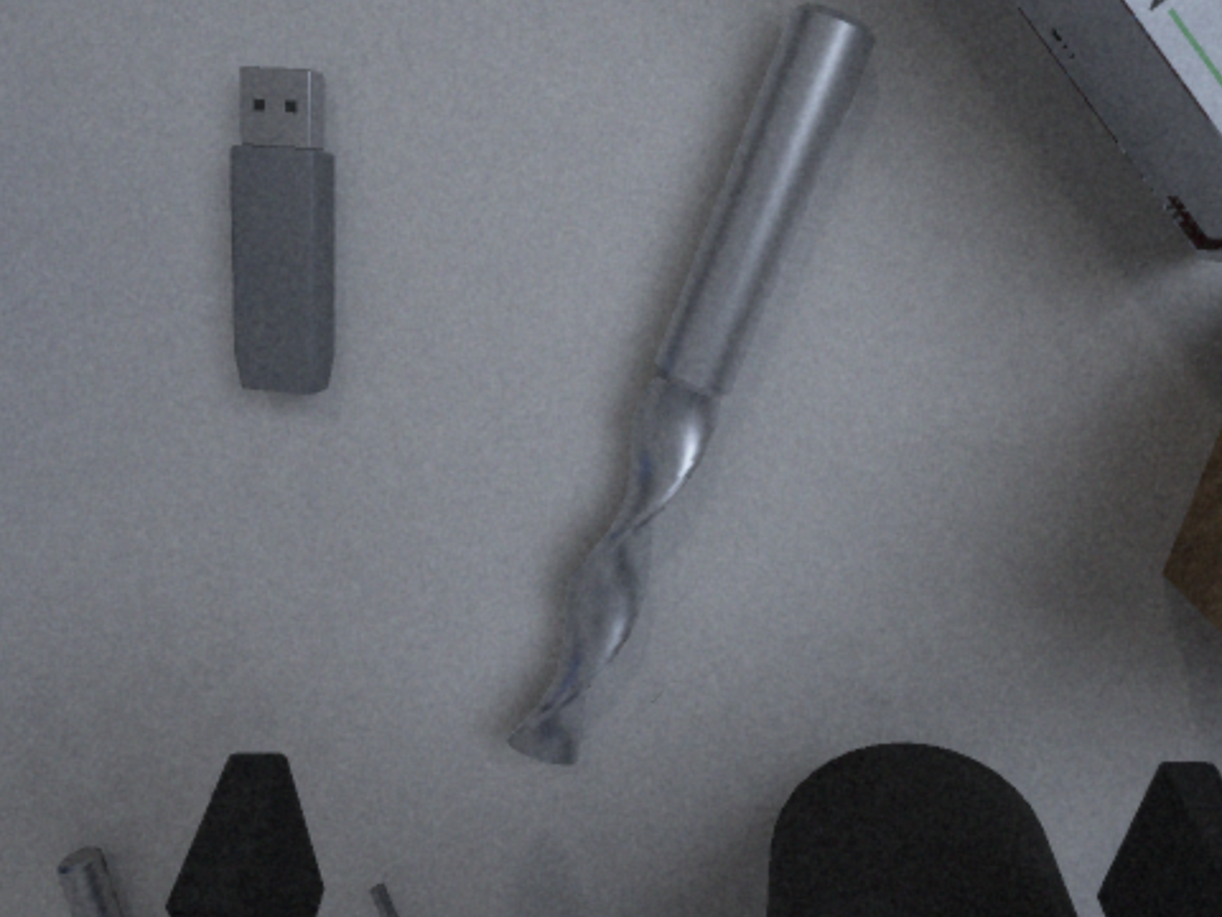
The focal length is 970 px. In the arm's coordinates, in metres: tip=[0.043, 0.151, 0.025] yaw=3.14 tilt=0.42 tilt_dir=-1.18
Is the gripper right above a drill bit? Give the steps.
Drill bit: pixel (703, 347)
Spot straight below the gripper: (746, 632)
Gap right in the image: about -0.007 m
Gap up in the image: about 0.049 m
Image right, in the arm's axes = (cos(yaw), sin(yaw)) = (cos(3.14), sin(3.14)) = (-1.000, 0.002)
Image up, in the arm's axes = (-sin(yaw), cos(yaw)) = (-0.002, -1.000)
Move = gap right * image right + gap up * image up = -0.007 * (-1.000, 0.002) + 0.049 * (-0.002, -1.000) = (0.007, -0.049) m
Target = tip + move = (0.043, 0.151) + (0.007, -0.049) = (0.050, 0.102) m
Distance to move = sqrt(0.007^2 + (-0.049)^2) = 0.049 m
Lined up (within 0.02 m)? 0.049 >= 0.02, so no
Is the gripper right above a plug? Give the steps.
Plug: pixel (283, 233)
Spot straight below the gripper: (746, 632)
Gap right in the image: about -0.074 m
Gap up in the image: about 0.064 m
Image right, in the arm's axes = (cos(yaw), sin(yaw)) = (cos(3.14), sin(3.14)) = (-1.000, 0.002)
Image up, in the arm's axes = (-sin(yaw), cos(yaw)) = (-0.002, -1.000)
Move = gap right * image right + gap up * image up = -0.074 * (-1.000, 0.002) + 0.064 * (-0.002, -1.000) = (0.074, -0.064) m
Target = tip + move = (0.043, 0.151) + (0.074, -0.064) = (0.117, 0.087) m
Distance to move = sqrt(0.074^2 + (-0.064)^2) = 0.098 m
Lined up (within 0.02 m)? 0.098 >= 0.02, so no
